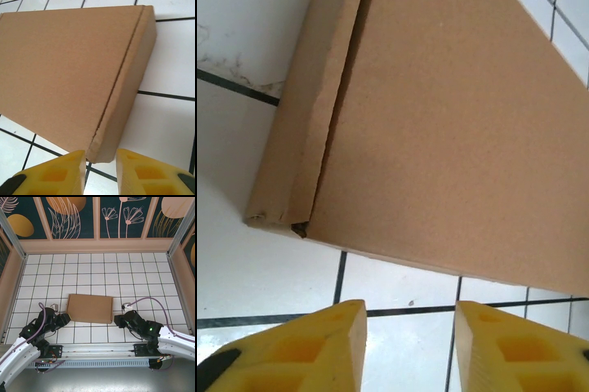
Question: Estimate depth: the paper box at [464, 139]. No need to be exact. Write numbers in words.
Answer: fifteen centimetres

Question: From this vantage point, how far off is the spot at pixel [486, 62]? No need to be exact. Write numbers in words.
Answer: sixteen centimetres

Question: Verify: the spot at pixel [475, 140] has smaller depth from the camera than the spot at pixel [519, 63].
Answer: yes

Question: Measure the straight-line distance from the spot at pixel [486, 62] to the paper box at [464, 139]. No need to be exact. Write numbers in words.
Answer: five centimetres

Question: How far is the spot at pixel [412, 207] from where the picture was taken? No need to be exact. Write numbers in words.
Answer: thirteen centimetres

